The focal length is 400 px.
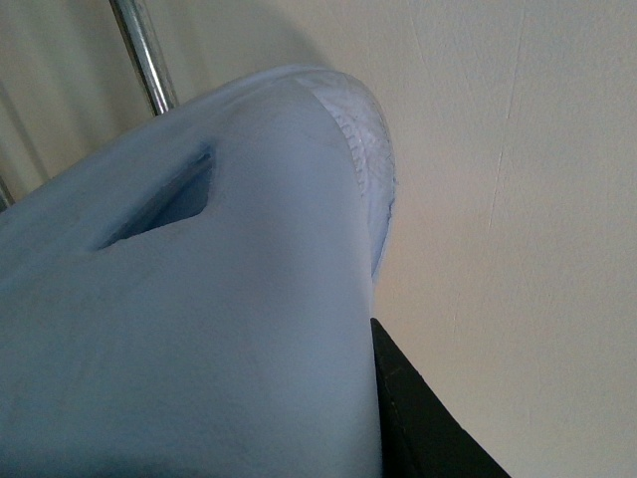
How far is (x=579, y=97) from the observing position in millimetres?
173

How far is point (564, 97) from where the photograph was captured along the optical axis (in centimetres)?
17.5

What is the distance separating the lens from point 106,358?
0.07 m

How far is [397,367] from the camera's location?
0.252ft

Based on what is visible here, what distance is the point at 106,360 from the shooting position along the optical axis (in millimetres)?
68
